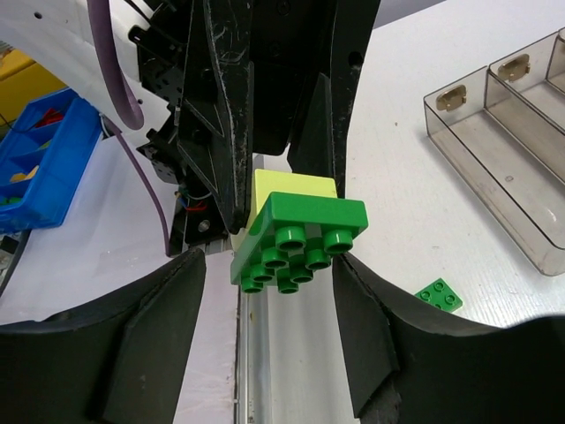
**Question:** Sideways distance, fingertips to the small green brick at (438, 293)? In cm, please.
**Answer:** Right 16.2 cm

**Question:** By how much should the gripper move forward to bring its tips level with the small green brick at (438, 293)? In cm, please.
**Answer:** About 7.8 cm

